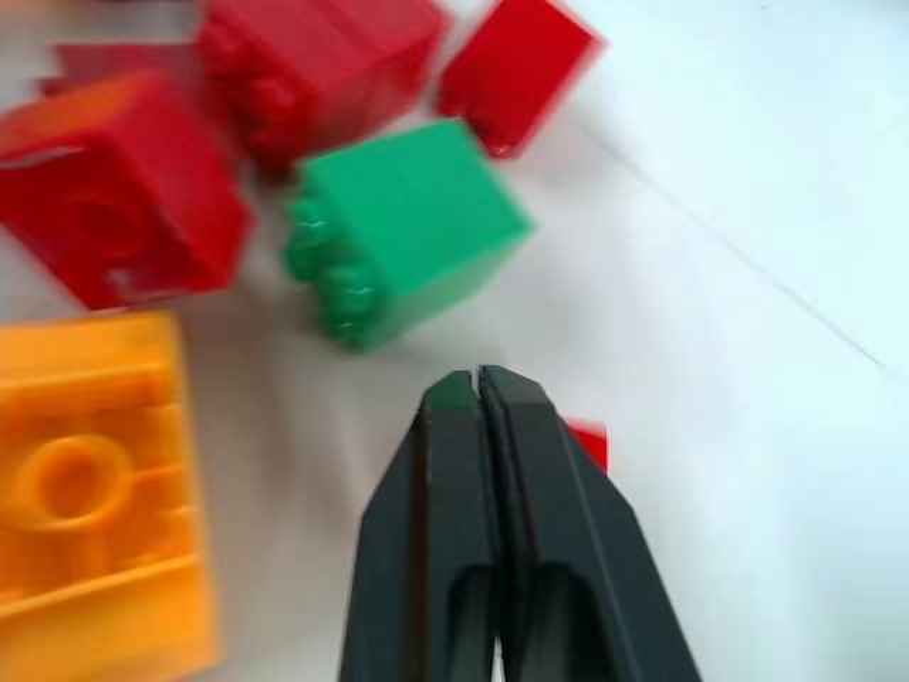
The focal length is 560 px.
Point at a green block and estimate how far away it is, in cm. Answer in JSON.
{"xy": [405, 219], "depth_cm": 10.5}
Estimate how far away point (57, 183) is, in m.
0.085
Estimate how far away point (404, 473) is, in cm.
6.9
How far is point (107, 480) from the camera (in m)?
0.084
